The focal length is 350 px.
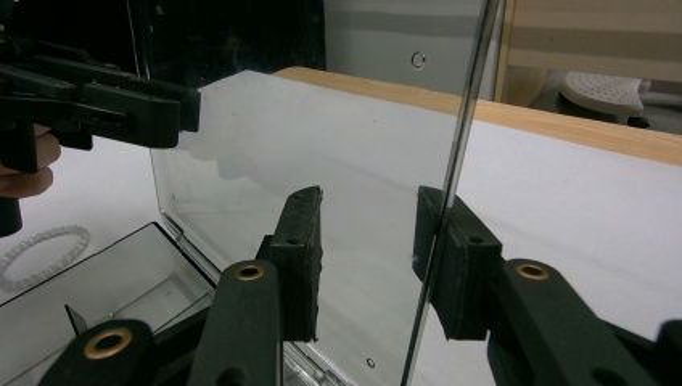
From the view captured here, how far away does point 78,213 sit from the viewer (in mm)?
317

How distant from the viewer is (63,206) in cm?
32.8

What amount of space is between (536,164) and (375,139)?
0.831 ft

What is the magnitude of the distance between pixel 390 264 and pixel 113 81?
0.180 meters

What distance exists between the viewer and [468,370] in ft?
0.532

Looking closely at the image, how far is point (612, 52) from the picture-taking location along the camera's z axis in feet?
3.536

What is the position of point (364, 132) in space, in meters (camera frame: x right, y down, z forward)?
(0.006, -0.014, 0.082)

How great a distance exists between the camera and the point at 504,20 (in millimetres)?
1228

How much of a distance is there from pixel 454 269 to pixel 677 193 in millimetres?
260

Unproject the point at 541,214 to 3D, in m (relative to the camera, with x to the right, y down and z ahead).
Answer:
(0.137, 0.015, 0.237)

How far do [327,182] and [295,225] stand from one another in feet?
0.071

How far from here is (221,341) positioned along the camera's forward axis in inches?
2.02

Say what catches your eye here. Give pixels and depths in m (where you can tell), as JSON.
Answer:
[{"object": "white beaded ring", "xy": [41, 248]}, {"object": "lid", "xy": [320, 145], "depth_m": 0.096}]

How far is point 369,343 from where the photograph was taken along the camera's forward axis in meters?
0.098

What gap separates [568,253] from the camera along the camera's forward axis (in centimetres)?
20.8

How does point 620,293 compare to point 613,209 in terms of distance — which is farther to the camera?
point 613,209

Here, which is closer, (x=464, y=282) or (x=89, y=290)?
(x=464, y=282)

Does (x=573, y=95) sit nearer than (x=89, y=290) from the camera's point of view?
No
